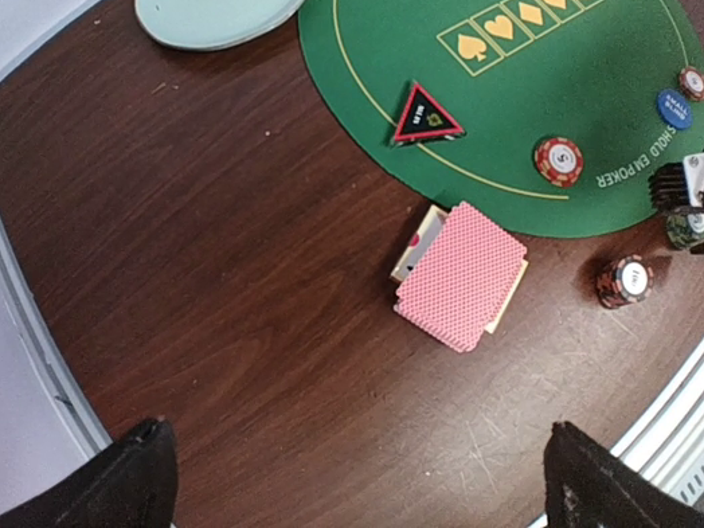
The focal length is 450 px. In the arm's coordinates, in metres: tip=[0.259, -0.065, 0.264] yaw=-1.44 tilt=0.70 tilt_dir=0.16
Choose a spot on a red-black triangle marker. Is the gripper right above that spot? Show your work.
Red-black triangle marker: at (423, 124)
Going straight down, the gripper lands at: (365, 376)
Error right in the picture ≈ 0.050 m
Error up in the picture ≈ 0.207 m
Picture right, in the arm's axes = (cos(yaw), sin(yaw)) = (cos(-1.44), sin(-1.44)) = (0.130, -0.991)
Picture up, in the arm's axes = (-sin(yaw), cos(yaw)) = (0.991, 0.130)
Move = error right × picture right + error up × picture up = 0.050 × (0.130, -0.991) + 0.207 × (0.991, 0.130) = (0.212, -0.023) m
New position = tip + move = (0.259, -0.065) + (0.212, -0.023) = (0.471, -0.088) m
Distance to move = √(0.212² + (-0.023)²) = 0.213 m
Lined up (within 0.02 m)? 0.213 ≥ 0.02, so no
